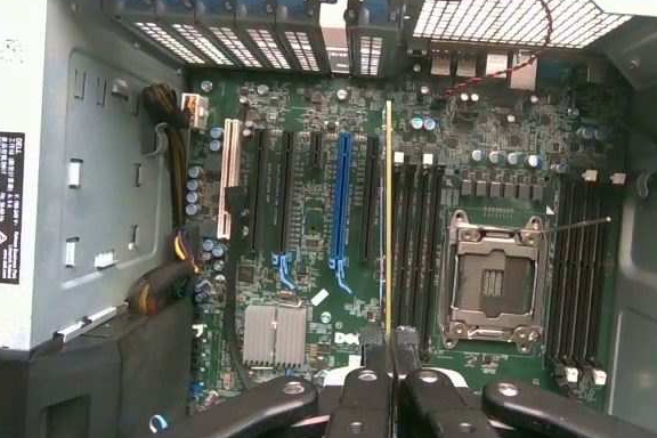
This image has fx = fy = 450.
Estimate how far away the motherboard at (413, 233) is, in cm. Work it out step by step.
True span ≈ 31.2 cm
Opposite edges: (197, 233), (617, 233)
Apparent span = 617 - 197 = 420 px
Depth = focal length · true span / apparent span = 450 · 31.2 / 420 = 33.4 cm
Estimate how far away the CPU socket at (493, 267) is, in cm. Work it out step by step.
True span ≈ 8.4 cm
Opposite edges: (488, 340), (496, 227)
Apparent span = √((496 - 488)² + (340 - 227)²) = 113 px
Depth = focal length · true span / apparent span = 450 · 8.4 / 113 = 33.5 cm
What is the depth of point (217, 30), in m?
0.24
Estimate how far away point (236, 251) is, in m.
0.33
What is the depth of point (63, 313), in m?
0.21
